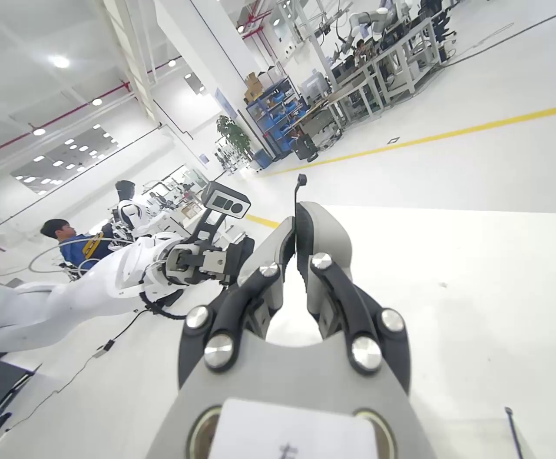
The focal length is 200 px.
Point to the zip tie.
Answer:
(302, 177)

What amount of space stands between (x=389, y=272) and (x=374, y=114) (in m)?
3.838

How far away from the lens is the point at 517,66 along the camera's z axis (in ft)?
6.439

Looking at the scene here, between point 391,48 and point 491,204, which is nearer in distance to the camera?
point 491,204

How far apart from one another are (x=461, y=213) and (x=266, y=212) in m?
2.706

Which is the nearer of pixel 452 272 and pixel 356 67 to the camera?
pixel 452 272

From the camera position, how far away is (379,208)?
0.552m

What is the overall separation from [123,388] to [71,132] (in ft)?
23.014

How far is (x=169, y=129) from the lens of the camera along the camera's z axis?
6.299 meters

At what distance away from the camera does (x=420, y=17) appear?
3.046 meters

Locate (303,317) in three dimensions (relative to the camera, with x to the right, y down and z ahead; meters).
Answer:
(0.020, 0.221, 0.416)

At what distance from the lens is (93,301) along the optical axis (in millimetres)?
329

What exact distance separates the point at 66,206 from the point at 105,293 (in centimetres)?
789.3

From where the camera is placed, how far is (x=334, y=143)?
11.868 ft

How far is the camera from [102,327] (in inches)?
121.96

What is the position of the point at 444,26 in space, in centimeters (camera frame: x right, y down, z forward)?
(275.3, -346.0, 355.4)

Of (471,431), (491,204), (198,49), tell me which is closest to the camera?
(471,431)

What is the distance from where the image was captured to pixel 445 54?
10.747ft
